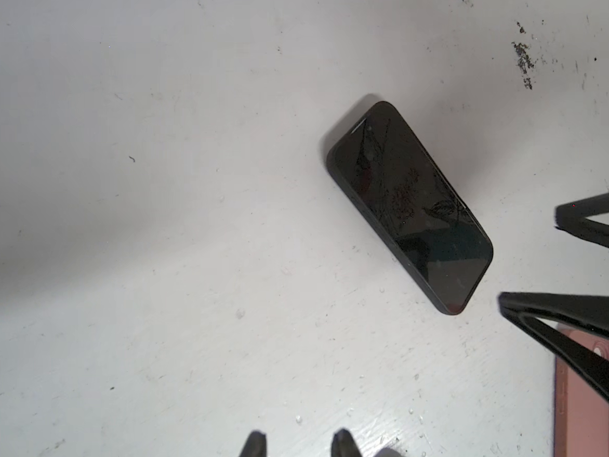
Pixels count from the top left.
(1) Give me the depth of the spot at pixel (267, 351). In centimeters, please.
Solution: 20.7 centimeters
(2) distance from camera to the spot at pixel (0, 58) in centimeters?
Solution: 18.0 centimeters
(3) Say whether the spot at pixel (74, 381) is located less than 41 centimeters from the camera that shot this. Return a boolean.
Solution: true
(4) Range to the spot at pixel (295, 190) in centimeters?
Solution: 23.4 centimeters
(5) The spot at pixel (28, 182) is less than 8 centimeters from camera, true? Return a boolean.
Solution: false
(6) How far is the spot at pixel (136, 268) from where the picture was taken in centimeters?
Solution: 18.7 centimeters
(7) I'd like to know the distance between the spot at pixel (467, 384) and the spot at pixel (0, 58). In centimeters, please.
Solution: 34.8 centimeters
